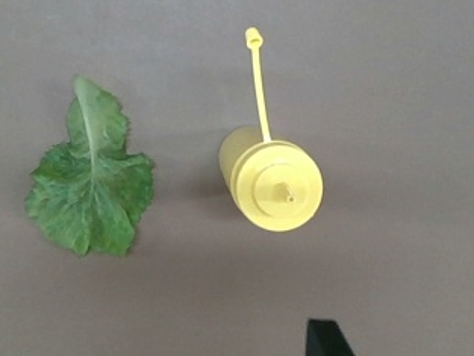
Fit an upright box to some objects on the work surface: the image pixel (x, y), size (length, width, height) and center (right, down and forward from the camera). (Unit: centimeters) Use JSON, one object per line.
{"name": "green leaf", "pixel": [87, 194], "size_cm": [15.5, 10.9, 1.9], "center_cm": [-13.3, -0.4, 55.6]}

